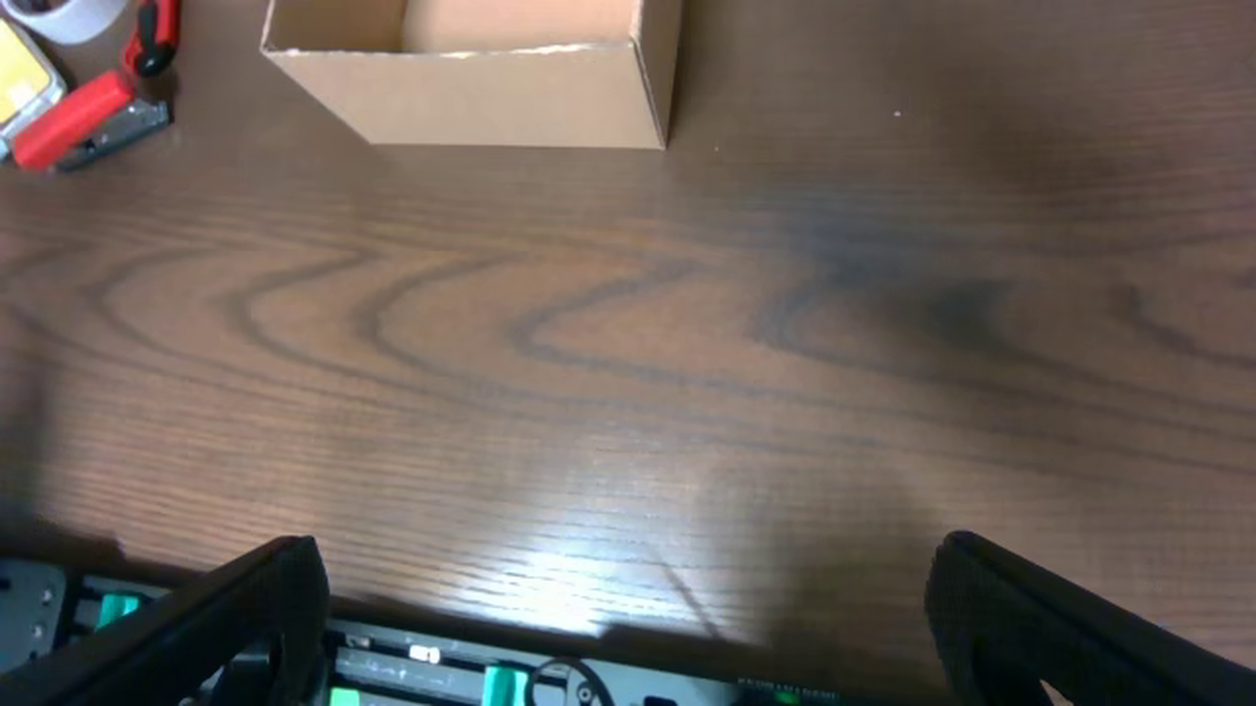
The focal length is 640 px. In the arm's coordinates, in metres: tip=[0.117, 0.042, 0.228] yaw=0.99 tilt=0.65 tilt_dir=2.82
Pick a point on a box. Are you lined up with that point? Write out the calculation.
Box: pixel (438, 71)
Where the gripper would land if lowered straight down: (711, 510)
Error right in the image ≈ -0.121 m
Error up in the image ≈ 0.206 m
Image right, in the arm's axes = (cos(yaw), sin(yaw)) = (cos(0.99), sin(0.99)) = (0.549, 0.836)
Image up, in the arm's axes = (-sin(yaw), cos(yaw)) = (-0.836, 0.549)
Move = error right · image right + error up · image up = -0.121 · (0.549, 0.836) + 0.206 · (-0.836, 0.549) = (-0.239, 0.012) m
Goal = tip + move = (0.117, 0.042) + (-0.239, 0.012) = (-0.122, 0.054) m
Length of the move = √((-0.239)² + 0.012²) = 0.239 m
Lined up (within 0.02 m)? 0.239 ≥ 0.02, so no
